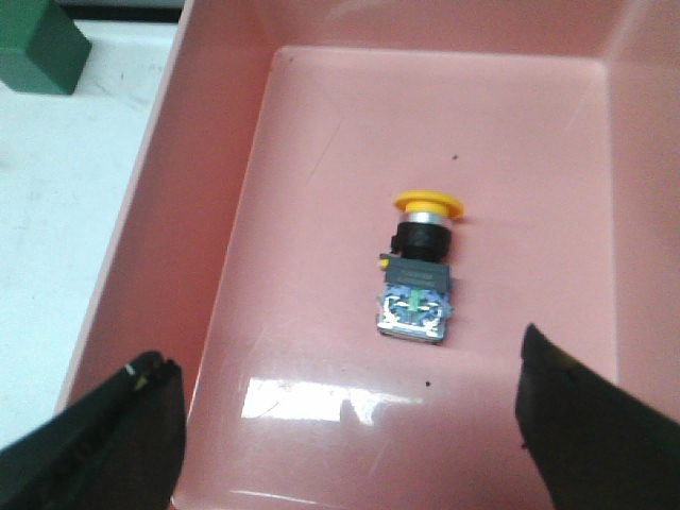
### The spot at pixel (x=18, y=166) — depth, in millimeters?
368

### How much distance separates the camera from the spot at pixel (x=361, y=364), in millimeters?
290

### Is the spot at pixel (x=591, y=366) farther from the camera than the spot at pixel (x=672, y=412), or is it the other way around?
spot at pixel (x=591, y=366)

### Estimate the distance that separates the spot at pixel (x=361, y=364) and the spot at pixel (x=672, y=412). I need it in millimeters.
144

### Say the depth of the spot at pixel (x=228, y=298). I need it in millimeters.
314

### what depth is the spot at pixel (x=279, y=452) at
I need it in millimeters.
277

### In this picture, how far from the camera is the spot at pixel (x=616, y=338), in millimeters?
268

